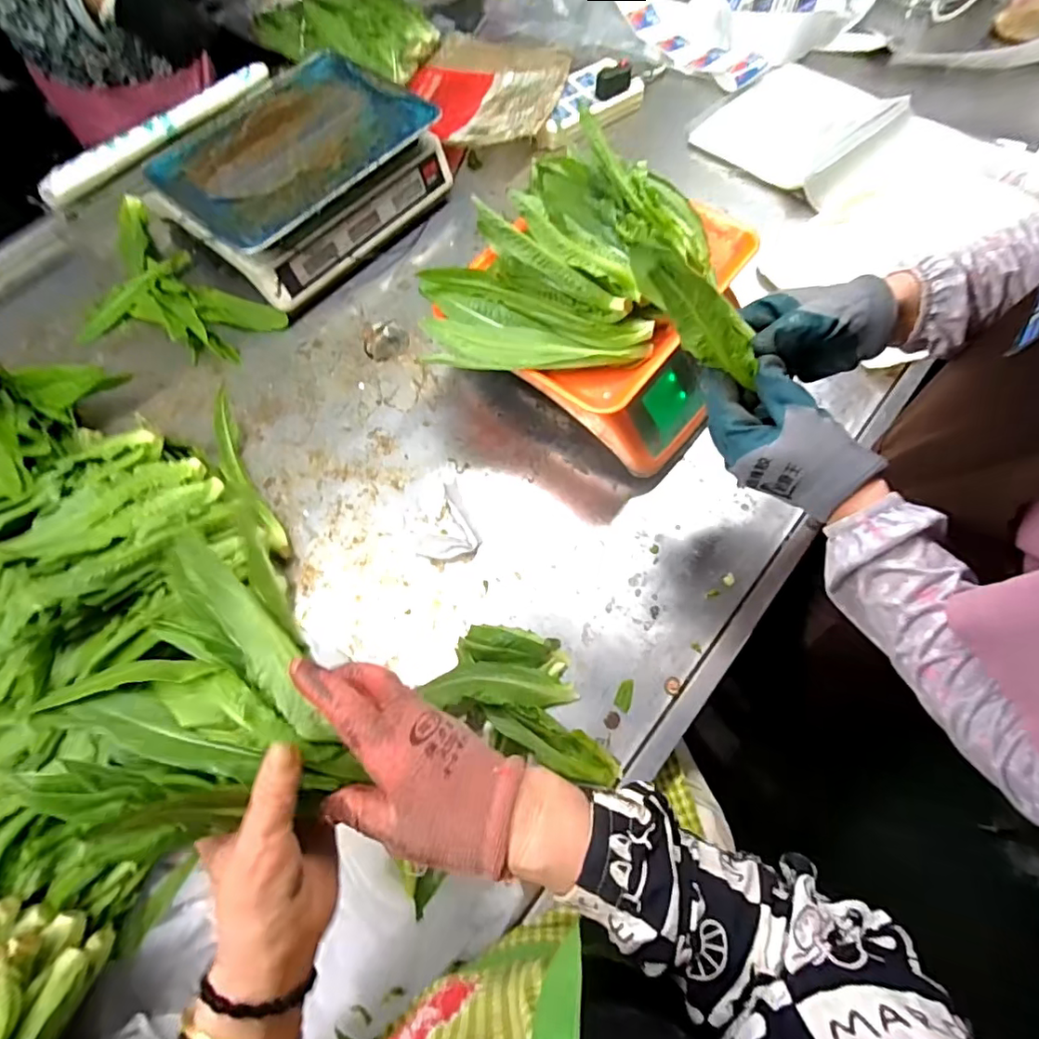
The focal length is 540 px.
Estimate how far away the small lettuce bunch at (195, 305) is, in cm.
71.7
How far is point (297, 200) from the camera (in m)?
0.696
